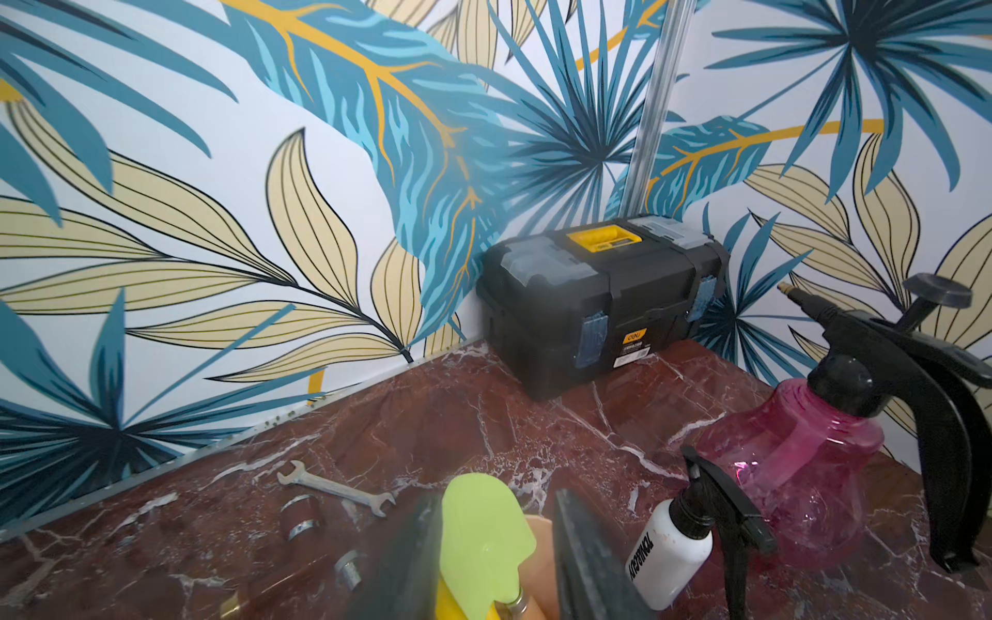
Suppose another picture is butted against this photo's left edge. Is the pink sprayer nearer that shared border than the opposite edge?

no

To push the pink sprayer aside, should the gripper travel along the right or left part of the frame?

right

